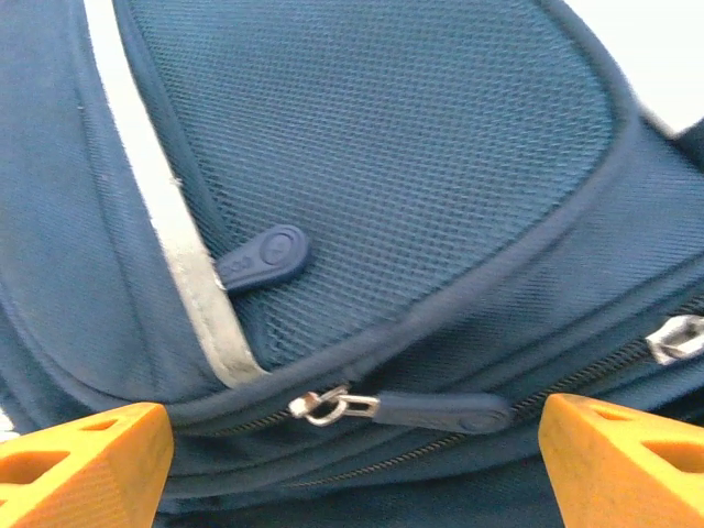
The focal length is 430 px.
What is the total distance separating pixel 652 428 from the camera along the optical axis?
2.87 inches

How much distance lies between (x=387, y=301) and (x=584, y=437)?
43 mm

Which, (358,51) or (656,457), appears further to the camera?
(358,51)

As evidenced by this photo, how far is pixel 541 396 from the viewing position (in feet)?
0.330

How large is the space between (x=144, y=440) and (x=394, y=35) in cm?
10.6

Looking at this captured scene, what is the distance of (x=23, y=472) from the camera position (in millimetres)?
72

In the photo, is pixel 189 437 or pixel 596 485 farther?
pixel 189 437

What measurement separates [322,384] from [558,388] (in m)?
0.055

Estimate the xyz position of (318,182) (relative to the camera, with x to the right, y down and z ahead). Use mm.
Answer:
(-7, -18, 99)

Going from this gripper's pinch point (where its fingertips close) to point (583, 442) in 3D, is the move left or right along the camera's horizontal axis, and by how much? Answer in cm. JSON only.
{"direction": "right", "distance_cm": 4.2}

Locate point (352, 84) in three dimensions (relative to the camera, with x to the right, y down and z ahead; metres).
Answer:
(0.001, -0.043, 0.104)

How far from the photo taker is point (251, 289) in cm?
9.6

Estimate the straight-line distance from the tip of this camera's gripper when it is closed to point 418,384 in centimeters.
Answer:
1.8

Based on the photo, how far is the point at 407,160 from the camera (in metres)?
0.096

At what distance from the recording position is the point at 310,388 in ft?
0.298

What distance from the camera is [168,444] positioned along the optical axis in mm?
94

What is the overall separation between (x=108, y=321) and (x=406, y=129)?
0.084 meters

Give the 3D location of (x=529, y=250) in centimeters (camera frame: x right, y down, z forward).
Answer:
(3.6, -0.2, 8.5)

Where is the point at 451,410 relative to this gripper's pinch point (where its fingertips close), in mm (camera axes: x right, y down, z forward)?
(21, -3, -3)

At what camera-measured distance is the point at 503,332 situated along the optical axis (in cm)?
9.4

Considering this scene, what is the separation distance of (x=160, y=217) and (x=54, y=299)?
0.038 m

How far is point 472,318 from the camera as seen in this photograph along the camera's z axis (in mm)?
93

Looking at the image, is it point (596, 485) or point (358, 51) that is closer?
point (596, 485)

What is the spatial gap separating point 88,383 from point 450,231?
9.2cm
